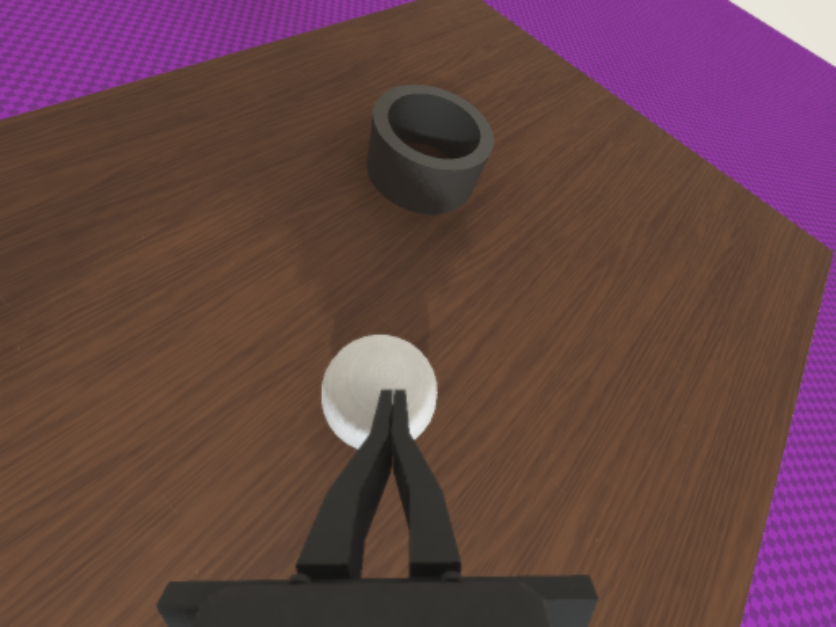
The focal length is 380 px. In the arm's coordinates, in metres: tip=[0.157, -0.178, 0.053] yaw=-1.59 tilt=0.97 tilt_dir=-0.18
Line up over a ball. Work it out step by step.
Ball: at (364, 382)
Spot straight below the gripper: (386, 419)
Offset right in the picture: about -0.011 m
Offset up in the picture: about 0.016 m
Picture right, in the arm's axes = (cos(yaw), sin(yaw)) = (cos(-1.59), sin(-1.59)) = (-0.019, -1.000)
Picture up, in the arm's axes = (-sin(yaw), cos(yaw)) = (1.000, -0.019)
Move = offset right * picture right + offset up * picture up = -0.011 * (-0.019, -1.000) + 0.016 * (1.000, -0.019) = (0.016, 0.011) m
New position = tip + move = (0.157, -0.178) + (0.016, 0.011) = (0.173, -0.167) m
Distance to move = sqrt(0.016^2 + 0.011^2) = 0.019 m
Lined up before the move (within 0.02 m)? 0.019 < 0.02, so yes
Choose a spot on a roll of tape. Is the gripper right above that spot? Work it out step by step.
Roll of tape: at (435, 129)
Spot straight below the gripper: (386, 419)
Offset right in the picture: about 0.042 m
Offset up in the picture: about 0.270 m
Picture right, in the arm's axes = (cos(yaw), sin(yaw)) = (cos(-1.59), sin(-1.59)) = (-0.019, -1.000)
Picture up, in the arm's axes = (-sin(yaw), cos(yaw)) = (1.000, -0.019)
Move = offset right * picture right + offset up * picture up = 0.042 * (-0.019, -1.000) + 0.270 * (1.000, -0.019) = (0.269, -0.047) m
New position = tip + move = (0.157, -0.178) + (0.269, -0.047) = (0.426, -0.225) m
Distance to move = sqrt(0.269^2 + (-0.047)^2) = 0.273 m
Lined up (within 0.02 m)? 0.273 >= 0.02, so no
